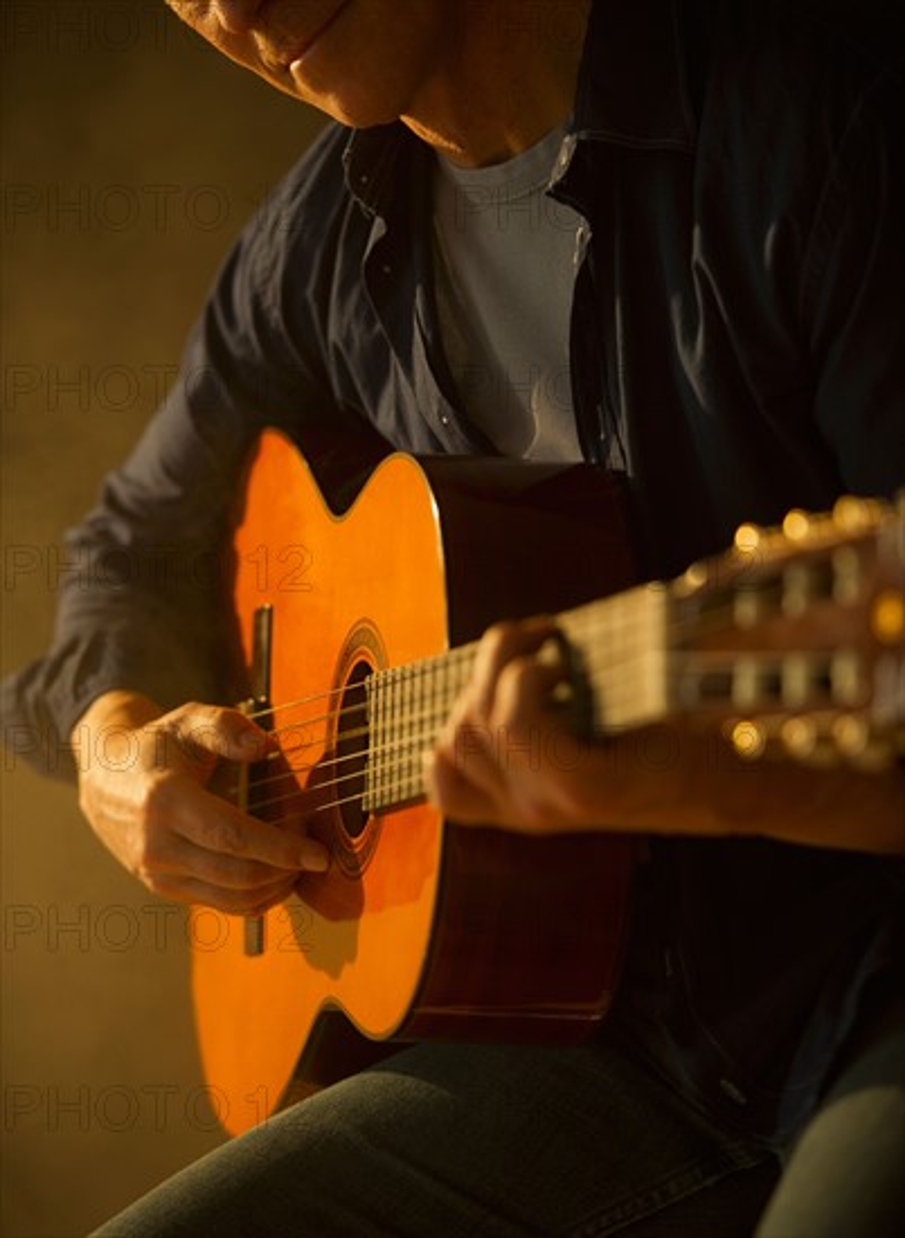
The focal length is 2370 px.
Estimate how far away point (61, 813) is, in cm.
165.4
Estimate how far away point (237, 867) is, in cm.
121.7
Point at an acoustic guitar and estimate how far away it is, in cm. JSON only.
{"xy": [395, 689], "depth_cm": 107.0}
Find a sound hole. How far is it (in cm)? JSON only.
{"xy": [352, 750], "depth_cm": 115.0}
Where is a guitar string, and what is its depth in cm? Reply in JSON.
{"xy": [440, 716], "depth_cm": 100.9}
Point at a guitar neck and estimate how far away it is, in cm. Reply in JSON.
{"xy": [595, 674], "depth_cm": 89.2}
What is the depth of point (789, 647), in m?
0.810
